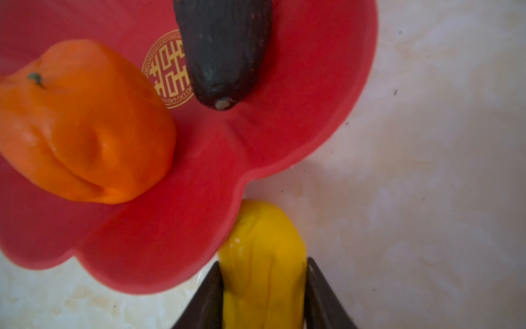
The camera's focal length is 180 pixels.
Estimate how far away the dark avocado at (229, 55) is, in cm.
8.8
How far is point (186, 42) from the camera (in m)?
0.09
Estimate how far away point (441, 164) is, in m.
0.09
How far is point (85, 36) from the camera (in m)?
0.15
